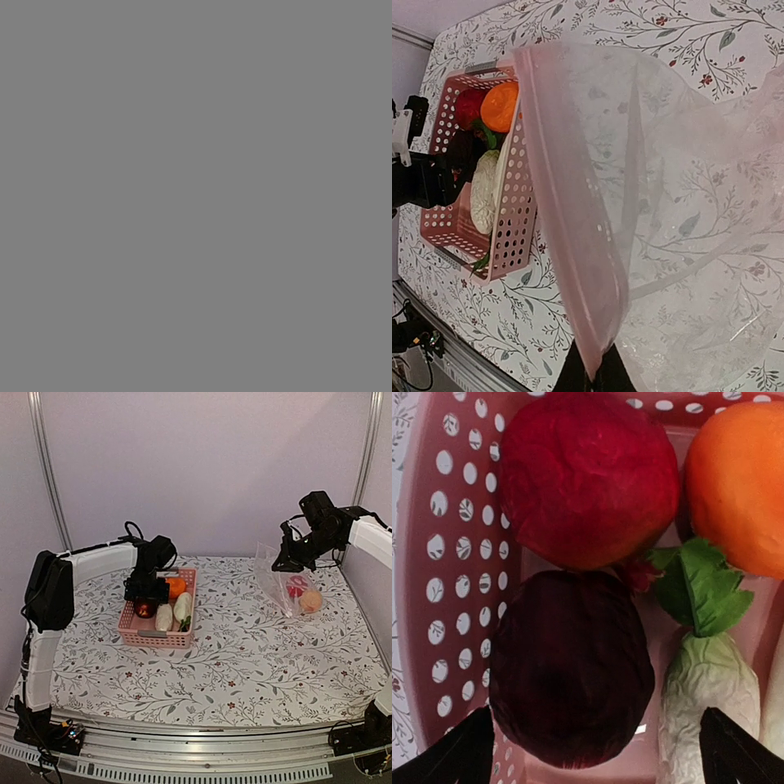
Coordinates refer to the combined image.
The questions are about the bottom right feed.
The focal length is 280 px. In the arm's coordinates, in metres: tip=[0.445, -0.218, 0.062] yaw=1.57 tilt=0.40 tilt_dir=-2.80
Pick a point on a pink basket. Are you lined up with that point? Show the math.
Pink basket: pixel (420, 555)
Spot straight below the gripper: (596, 725)
Gap right in the picture ≈ -0.054 m
Gap up in the picture ≈ 0.062 m
Picture right, in the arm's axes = (cos(yaw), sin(yaw)) = (cos(1.57), sin(1.57)) = (0.001, 1.000)
Picture up, in the arm's axes = (-sin(yaw), cos(yaw)) = (-1.000, 0.001)
Move = gap right × picture right + gap up × picture up = -0.054 × (0.001, 1.000) + 0.062 × (-1.000, 0.001) = (-0.062, -0.054) m
Target = tip + move = (0.445, -0.218) + (-0.062, -0.054) = (0.383, -0.272) m
Length of the move = √((-0.062)² + (-0.054)²) = 0.082 m
Lined up (within 0.02 m)? 0.082 ≥ 0.02, so no
